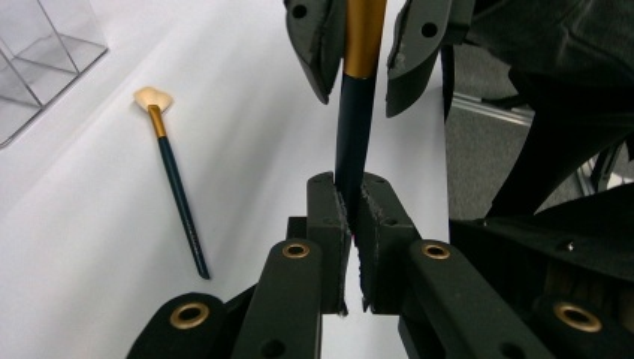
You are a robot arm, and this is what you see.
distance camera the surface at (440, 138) Around 28 cm
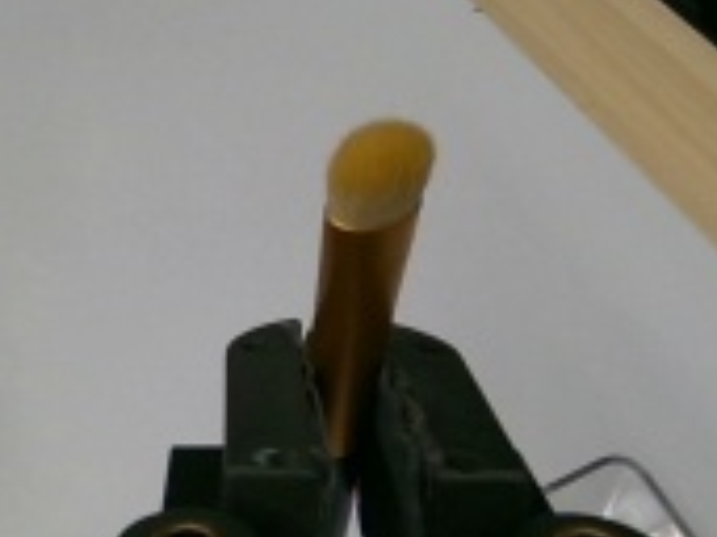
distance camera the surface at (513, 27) Around 50 cm
